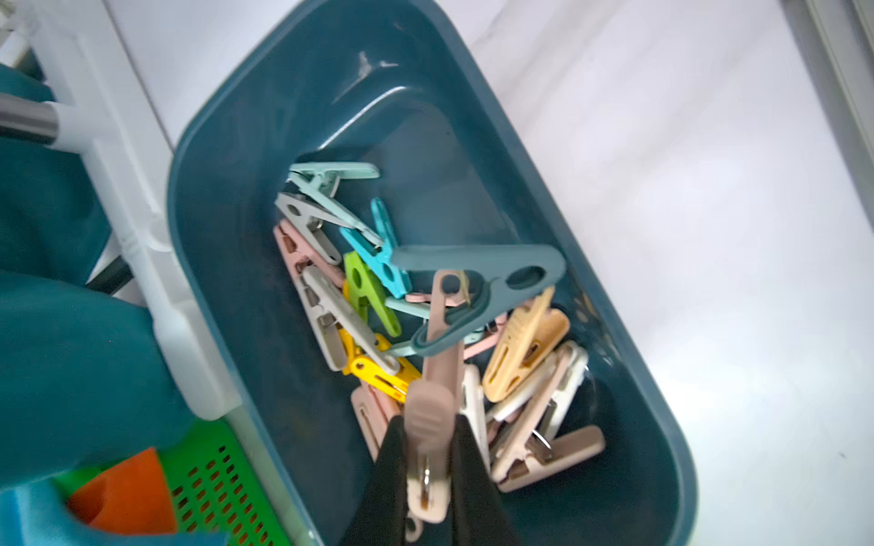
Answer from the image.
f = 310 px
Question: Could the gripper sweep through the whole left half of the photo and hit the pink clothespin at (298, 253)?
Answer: Yes

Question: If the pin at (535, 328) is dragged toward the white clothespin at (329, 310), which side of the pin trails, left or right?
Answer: Right

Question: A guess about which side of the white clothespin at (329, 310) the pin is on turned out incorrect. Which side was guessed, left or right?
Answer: Left

